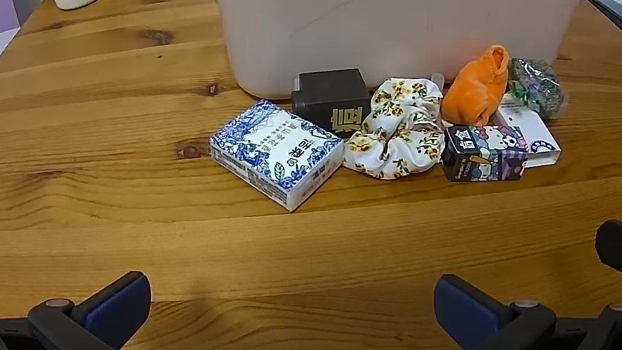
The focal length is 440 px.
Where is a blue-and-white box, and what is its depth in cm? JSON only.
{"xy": [276, 163], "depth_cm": 23.1}
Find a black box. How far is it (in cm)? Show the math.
Pixel: (331, 102)
Opposite edges: (298, 78), (368, 113)
Apparent size = √((368 - 298)² + (113 - 78)²) = 78 px
True size ≈ 4.8 cm
Distance from the camera = focal length · true size / apparent size = 440 · 4.8 / 78 = 27.1 cm
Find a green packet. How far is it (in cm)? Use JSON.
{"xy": [538, 87], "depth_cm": 26.9}
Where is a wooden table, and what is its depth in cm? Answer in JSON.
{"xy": [90, 154], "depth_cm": 27.1}
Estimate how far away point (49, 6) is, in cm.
44.7
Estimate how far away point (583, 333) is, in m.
0.078
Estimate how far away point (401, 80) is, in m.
0.273
